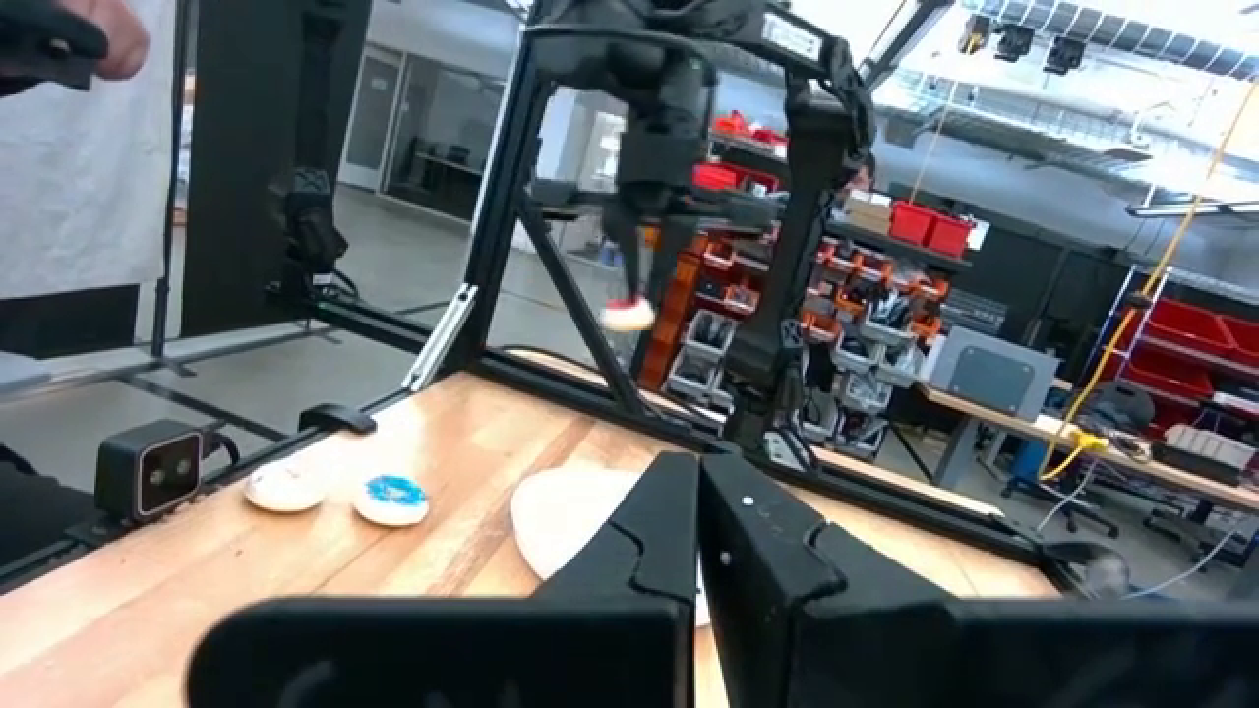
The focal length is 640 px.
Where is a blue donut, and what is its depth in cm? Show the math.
Position in the image: (390, 490)
Endpoints: (366, 485), (424, 495)
Span in the image = √((424 − 366)² + (495 − 485)²) = 59 px
Real span ≈ 4.1 cm
Distance from the camera = focal length × real span / span in the image = 640 × 4.1 / 59 = 44.5 cm
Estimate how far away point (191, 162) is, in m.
2.260
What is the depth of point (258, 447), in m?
0.481
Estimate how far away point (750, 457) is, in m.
0.739
